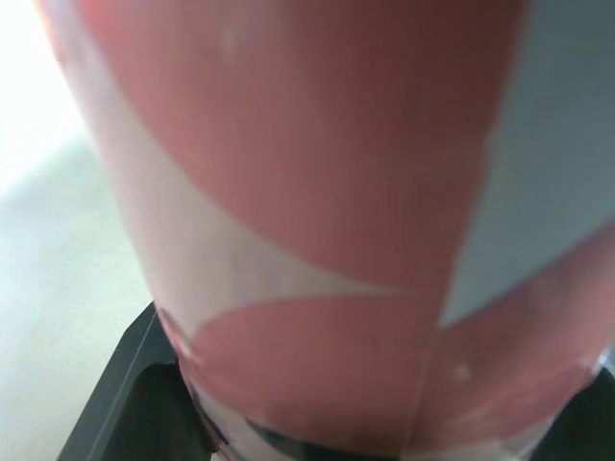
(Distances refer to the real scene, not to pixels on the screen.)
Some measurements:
For the log: distance between point (464, 163) and point (182, 255)?
Answer:
6 centimetres
For the log: distance between point (418, 298) and point (454, 258)?
Answer:
1 centimetre
What's the distance to point (418, 298) from the camera position?
Answer:
7 centimetres
How far is point (173, 142) from where the picture was taken?
Answer:
7 centimetres
Determine whether point (464, 163) is located at a distance greater than 4 centimetres from the camera.
Answer:
yep
